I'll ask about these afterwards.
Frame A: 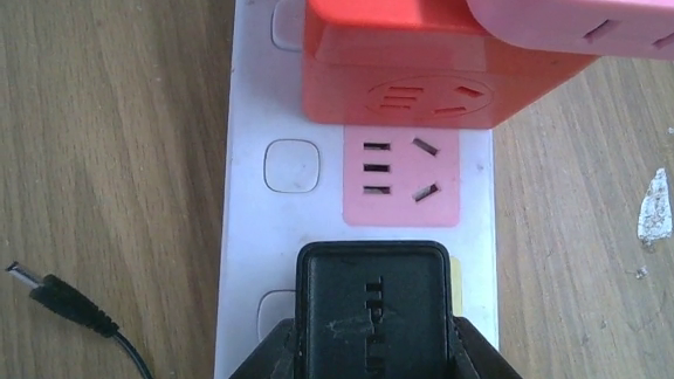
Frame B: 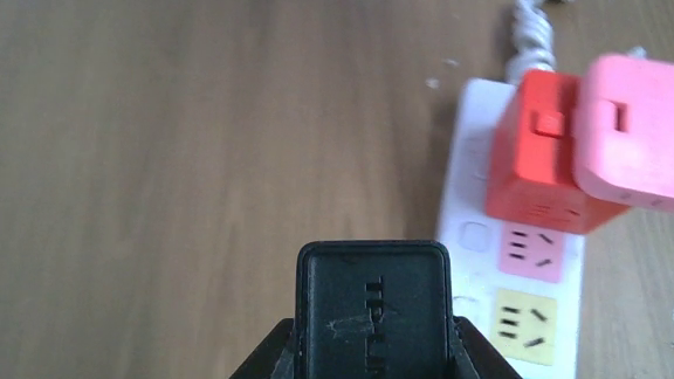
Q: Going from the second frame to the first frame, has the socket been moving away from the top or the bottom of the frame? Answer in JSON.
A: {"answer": "the bottom"}
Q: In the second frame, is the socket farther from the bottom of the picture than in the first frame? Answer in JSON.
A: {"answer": "no"}
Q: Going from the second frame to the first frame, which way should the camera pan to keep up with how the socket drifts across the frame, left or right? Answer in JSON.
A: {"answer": "left"}
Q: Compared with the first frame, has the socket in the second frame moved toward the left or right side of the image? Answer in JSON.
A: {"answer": "right"}
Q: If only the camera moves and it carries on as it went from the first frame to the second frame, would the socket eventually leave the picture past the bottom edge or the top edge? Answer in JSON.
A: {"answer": "the bottom edge"}
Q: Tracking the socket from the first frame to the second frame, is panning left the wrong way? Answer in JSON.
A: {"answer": "yes"}
